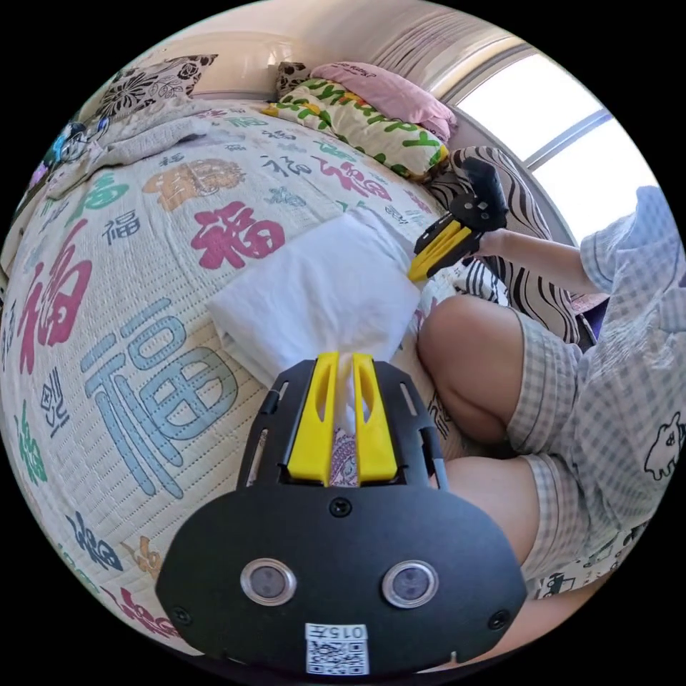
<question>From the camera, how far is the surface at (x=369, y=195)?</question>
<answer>15.3 in</answer>
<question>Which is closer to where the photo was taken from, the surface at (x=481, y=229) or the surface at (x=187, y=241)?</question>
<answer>the surface at (x=187, y=241)</answer>
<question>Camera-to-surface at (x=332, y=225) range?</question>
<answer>9.6 in</answer>
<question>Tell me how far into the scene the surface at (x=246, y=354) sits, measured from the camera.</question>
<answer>6.5 in</answer>
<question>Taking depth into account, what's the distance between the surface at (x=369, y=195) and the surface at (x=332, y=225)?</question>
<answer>10.0 in</answer>
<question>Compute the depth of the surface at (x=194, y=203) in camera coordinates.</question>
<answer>7.4 in</answer>
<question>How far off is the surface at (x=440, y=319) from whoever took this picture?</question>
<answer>9.9 in</answer>
